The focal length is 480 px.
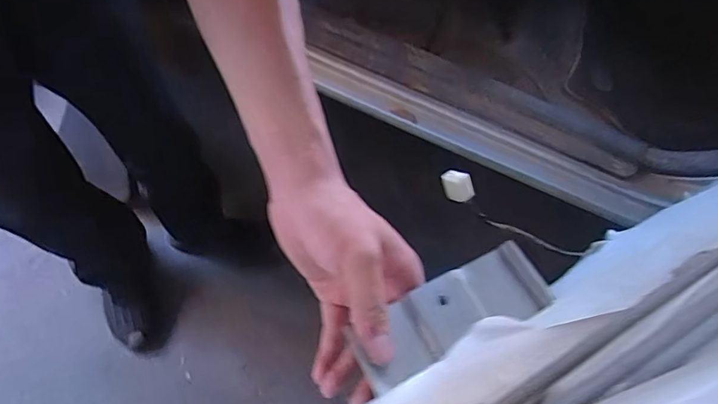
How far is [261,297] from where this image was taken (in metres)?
1.187

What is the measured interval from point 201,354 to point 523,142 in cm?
85.3

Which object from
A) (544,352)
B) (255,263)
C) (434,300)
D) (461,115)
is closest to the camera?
(544,352)

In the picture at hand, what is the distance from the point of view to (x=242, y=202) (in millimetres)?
1214

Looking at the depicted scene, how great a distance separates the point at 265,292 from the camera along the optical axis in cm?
118.9

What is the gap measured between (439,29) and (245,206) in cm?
63.6

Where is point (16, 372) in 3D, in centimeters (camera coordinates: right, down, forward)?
(-76.6, 38.0, 111.8)

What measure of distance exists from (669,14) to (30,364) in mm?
1617

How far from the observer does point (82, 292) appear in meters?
1.190

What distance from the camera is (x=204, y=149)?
3.909ft

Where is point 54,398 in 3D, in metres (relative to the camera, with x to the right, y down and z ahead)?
(-0.668, 0.431, 1.098)

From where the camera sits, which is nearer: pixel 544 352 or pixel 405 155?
pixel 544 352

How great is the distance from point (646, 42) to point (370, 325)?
1091mm

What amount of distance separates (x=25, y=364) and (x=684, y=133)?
1.505 metres

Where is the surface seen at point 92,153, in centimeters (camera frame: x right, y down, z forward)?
(-60.8, -11.2, 111.6)

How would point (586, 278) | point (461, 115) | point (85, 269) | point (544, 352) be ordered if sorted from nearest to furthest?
point (544, 352)
point (586, 278)
point (461, 115)
point (85, 269)

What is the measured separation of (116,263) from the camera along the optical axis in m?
1.113

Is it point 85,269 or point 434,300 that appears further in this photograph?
point 85,269

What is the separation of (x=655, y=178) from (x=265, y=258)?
86.6 centimetres

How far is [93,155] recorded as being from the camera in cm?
111.6

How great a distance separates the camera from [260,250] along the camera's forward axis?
1.209 meters

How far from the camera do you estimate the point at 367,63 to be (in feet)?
3.033
